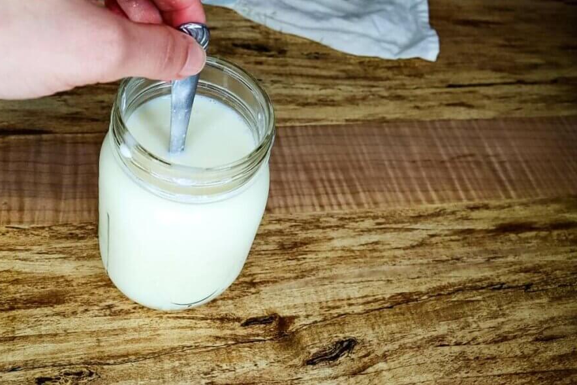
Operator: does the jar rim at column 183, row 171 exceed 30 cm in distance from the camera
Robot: yes
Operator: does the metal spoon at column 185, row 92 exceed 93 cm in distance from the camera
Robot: no
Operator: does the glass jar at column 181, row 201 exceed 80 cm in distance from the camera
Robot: no
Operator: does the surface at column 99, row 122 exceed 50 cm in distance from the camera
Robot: yes
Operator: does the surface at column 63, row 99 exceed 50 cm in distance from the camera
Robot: yes
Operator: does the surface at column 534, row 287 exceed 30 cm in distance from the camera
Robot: yes
